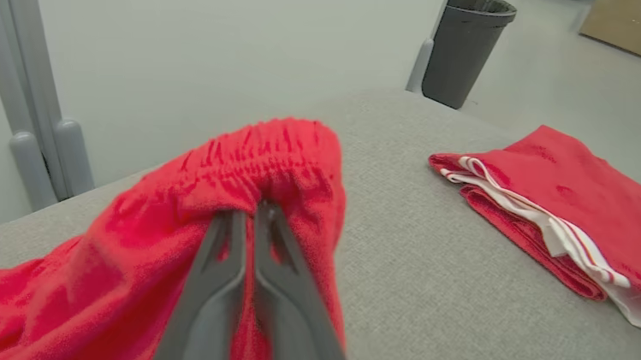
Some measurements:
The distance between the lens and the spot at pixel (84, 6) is 54.7 cm.
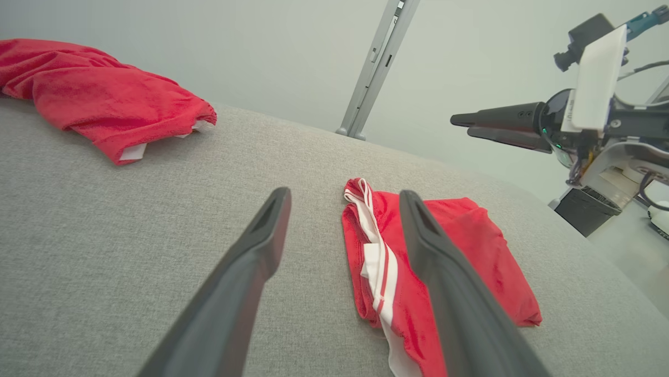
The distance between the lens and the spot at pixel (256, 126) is 42.7 cm.
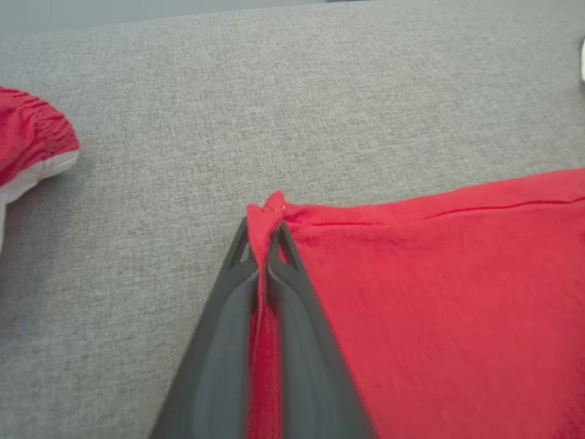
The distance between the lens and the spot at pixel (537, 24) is 23.2 cm.
